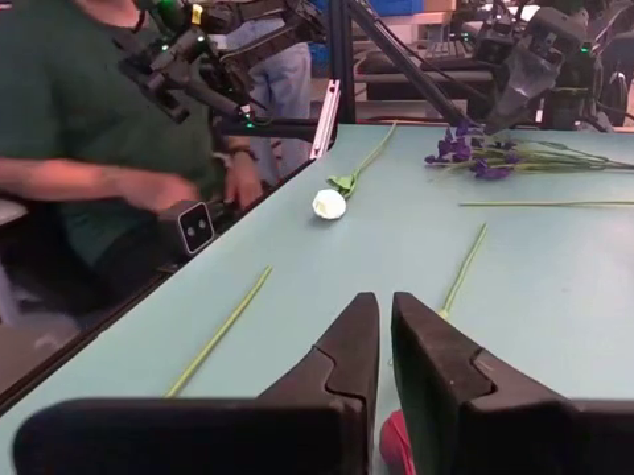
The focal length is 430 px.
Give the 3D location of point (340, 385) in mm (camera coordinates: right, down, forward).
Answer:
(3, 21, 61)

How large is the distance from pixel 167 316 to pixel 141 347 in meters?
0.04

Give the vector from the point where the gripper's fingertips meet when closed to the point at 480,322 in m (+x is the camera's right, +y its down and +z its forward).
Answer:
(0.110, 0.048, 0.219)

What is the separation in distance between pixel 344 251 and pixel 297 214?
4.24 inches

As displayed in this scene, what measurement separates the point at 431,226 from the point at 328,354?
0.42 metres

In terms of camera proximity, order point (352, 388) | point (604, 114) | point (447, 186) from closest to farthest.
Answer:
point (352, 388)
point (447, 186)
point (604, 114)

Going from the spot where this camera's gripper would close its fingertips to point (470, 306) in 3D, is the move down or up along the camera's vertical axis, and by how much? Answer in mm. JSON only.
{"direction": "down", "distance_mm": 38}

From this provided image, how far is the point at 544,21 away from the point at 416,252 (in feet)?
0.96

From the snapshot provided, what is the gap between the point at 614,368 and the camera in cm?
27.4

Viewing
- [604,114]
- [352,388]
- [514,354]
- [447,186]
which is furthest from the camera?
[604,114]

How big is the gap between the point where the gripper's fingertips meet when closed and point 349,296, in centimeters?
26.6

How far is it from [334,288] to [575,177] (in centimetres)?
39.0

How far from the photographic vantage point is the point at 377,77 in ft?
2.80

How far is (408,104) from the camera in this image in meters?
0.85

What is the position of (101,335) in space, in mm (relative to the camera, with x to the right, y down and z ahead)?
(-174, 80, 356)

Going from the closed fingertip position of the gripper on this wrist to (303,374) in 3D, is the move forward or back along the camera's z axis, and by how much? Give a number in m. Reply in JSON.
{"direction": "back", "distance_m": 0.043}

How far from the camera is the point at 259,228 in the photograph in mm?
497

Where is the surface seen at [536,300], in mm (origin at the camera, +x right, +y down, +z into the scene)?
(183, 52, 343)

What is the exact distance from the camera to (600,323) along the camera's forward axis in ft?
1.02

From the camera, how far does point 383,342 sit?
0.276 ft

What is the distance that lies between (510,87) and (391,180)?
0.19 meters

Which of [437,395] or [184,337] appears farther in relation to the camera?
[184,337]

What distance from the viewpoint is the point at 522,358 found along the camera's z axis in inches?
11.43

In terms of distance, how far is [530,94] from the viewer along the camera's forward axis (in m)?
0.48

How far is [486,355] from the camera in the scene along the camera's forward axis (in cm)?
7.0

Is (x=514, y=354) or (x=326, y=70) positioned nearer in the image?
(x=514, y=354)

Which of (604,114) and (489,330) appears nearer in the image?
(489,330)
